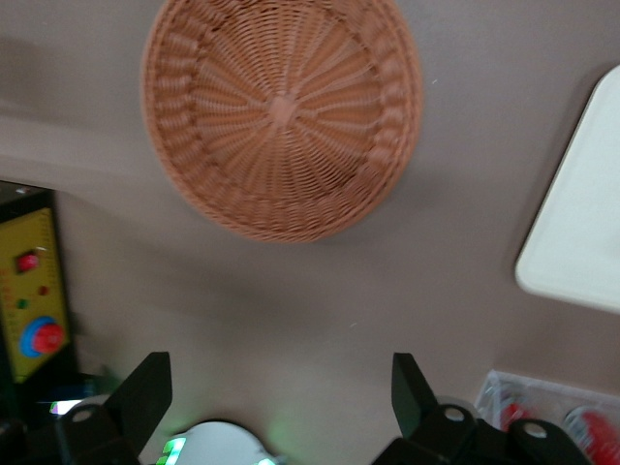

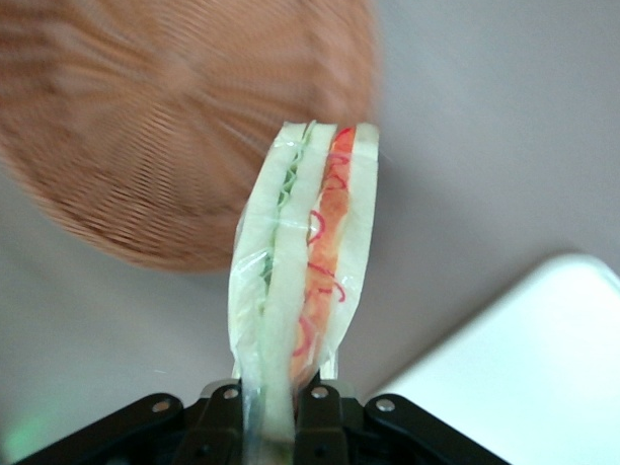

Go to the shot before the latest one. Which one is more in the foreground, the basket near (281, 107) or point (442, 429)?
Point (442, 429)
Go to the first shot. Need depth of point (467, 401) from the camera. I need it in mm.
551 mm
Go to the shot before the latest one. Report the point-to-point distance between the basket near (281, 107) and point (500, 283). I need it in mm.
347 mm
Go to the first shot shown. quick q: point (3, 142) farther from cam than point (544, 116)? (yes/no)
Yes
